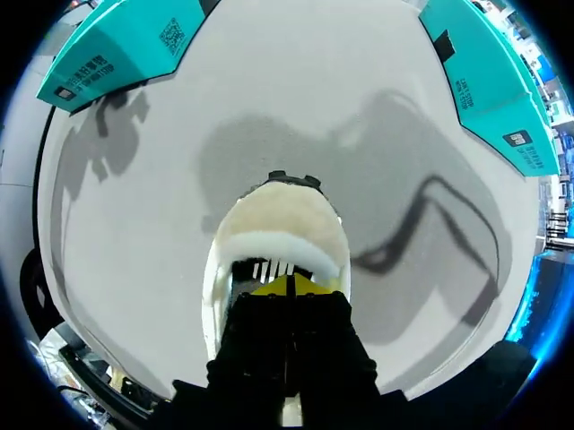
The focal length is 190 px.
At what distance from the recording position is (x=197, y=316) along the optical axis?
0.171 meters

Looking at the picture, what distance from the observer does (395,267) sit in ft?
0.571

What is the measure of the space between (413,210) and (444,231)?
0.062 metres

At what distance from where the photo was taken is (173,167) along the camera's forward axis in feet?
0.551

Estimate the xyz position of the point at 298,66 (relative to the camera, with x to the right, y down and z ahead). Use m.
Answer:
(0.008, -0.155, 0.170)

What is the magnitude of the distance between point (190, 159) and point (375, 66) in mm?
241

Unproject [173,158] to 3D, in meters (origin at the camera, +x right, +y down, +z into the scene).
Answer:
(-0.123, -0.051, 0.168)

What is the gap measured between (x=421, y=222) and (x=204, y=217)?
22.6 cm

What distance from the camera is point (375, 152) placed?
0.564 ft

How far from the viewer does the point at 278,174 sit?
0.163 meters

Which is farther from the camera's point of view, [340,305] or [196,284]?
[196,284]

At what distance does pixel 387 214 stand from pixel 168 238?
0.743 feet

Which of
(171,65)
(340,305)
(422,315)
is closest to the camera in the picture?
(340,305)

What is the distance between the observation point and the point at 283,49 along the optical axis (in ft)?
0.554

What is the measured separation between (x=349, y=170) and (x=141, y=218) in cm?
23.0

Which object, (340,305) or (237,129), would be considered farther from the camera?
(237,129)

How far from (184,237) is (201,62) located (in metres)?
0.212

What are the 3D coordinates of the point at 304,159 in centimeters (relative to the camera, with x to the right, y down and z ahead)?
(1.2, -4.3, 17.1)

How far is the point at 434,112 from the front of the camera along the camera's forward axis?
0.173m

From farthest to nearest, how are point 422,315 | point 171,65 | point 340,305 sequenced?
point 422,315 > point 171,65 > point 340,305

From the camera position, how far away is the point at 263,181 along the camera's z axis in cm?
17.0

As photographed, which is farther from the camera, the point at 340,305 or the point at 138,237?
the point at 138,237

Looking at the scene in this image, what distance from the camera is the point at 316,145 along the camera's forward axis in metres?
0.171
